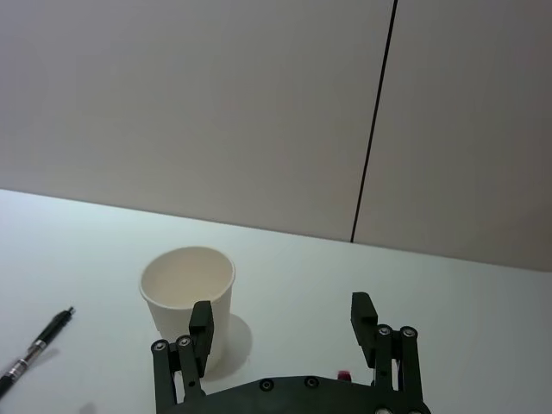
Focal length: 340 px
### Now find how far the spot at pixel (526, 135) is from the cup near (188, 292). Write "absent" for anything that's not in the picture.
Estimated: 20.5 in.

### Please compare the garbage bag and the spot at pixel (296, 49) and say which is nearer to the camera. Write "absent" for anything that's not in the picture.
absent

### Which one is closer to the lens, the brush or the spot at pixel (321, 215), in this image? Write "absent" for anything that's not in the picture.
absent

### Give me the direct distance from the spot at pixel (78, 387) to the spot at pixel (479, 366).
It's about 19.4 in.

